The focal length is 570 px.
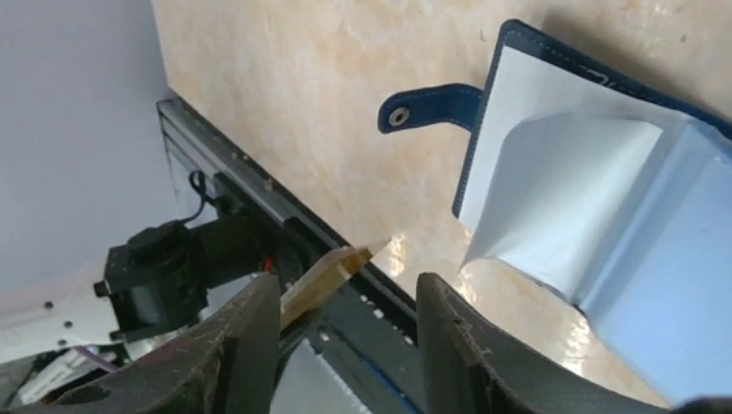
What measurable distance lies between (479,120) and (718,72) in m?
0.08

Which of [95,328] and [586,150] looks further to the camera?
[95,328]

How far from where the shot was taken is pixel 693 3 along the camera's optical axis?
0.556 ft

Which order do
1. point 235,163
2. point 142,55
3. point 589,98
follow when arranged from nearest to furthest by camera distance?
point 589,98 < point 235,163 < point 142,55

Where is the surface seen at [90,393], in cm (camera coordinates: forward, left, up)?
(7.2, 3.6, -2.4)

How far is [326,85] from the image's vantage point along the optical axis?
0.37m

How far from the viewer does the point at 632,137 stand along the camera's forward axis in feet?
0.61

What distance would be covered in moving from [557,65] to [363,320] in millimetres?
286

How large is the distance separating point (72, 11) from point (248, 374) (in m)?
0.68

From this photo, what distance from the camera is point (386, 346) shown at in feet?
1.37

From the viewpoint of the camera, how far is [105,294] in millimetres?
467

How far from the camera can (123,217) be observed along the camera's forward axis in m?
0.80

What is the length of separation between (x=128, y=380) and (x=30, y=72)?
70.1cm

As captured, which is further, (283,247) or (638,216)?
(283,247)

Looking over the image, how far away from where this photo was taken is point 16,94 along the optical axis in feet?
2.14

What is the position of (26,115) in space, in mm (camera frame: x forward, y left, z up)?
(670, 407, 110)

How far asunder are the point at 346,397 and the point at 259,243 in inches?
6.49

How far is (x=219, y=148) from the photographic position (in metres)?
0.62

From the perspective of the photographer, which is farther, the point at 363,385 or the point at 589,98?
the point at 363,385

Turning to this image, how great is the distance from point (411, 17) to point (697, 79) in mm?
141

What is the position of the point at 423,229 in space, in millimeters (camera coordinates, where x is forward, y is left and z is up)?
(331, -34, -13)

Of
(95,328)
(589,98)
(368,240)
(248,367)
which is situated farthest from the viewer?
(95,328)

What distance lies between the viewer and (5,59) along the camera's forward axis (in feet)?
2.07
